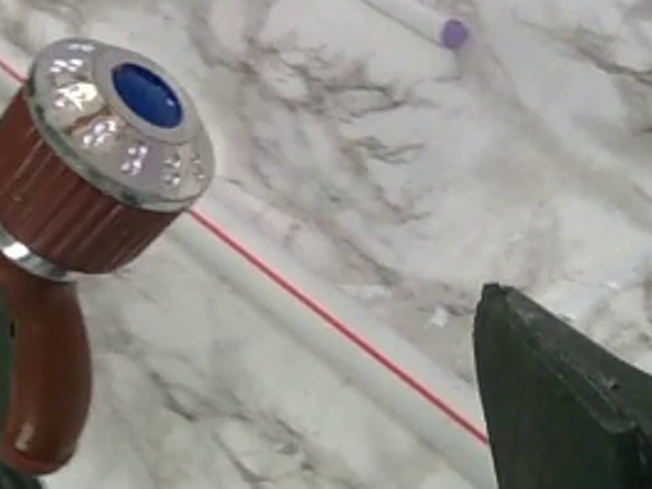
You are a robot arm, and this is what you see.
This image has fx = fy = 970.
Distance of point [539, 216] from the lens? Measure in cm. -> 38.4 centimetres
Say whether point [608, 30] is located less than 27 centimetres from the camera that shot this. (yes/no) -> no
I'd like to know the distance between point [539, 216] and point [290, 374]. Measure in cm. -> 11.7 centimetres
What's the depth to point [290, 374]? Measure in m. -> 0.396 metres
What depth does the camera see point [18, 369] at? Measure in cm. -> 18.9 centimetres
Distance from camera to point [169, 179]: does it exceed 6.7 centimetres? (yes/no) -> yes
